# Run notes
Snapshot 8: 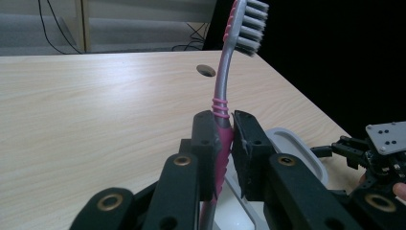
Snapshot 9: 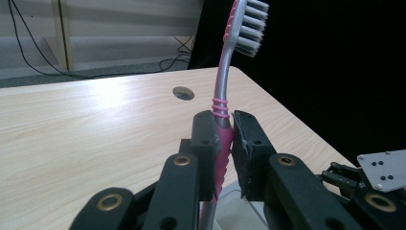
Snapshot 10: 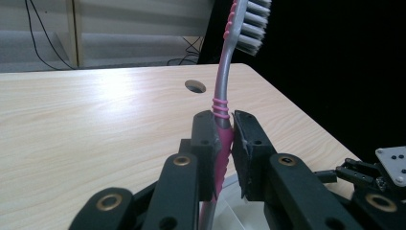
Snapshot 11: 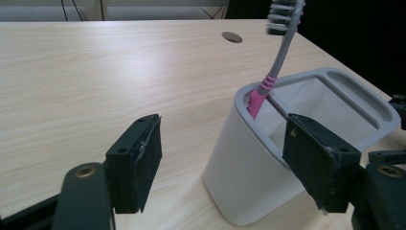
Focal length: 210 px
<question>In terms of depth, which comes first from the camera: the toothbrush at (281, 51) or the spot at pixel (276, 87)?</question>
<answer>The toothbrush at (281, 51).</answer>
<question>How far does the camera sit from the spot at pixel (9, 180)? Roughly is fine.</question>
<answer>About 7 inches.</answer>
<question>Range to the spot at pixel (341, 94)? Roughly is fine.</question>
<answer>About 7 inches.</answer>
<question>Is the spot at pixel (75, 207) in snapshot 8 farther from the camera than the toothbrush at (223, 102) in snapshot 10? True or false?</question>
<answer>True.</answer>
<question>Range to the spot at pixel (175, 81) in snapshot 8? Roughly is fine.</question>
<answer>About 17 inches.</answer>
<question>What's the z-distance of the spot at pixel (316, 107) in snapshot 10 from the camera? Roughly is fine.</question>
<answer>About 33 inches.</answer>
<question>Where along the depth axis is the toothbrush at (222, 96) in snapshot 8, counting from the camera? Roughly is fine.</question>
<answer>About 4 inches.</answer>
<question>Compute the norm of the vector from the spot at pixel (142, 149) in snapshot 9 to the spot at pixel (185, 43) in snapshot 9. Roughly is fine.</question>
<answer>About 75 inches.</answer>
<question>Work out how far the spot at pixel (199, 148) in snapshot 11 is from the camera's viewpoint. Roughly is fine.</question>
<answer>About 10 inches.</answer>
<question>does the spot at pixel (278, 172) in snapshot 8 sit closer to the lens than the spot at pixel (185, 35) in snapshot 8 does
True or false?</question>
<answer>True.</answer>
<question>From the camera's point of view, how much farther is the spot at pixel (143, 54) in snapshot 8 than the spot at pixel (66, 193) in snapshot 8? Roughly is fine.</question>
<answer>About 9 inches.</answer>
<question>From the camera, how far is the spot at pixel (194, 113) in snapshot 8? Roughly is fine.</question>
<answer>About 15 inches.</answer>
